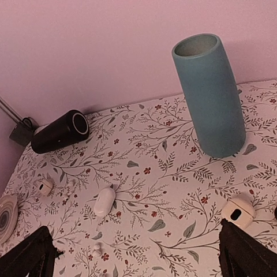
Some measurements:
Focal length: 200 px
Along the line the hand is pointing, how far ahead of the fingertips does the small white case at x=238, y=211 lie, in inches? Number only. 4.8
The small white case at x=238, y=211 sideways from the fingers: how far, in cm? 16.0 right
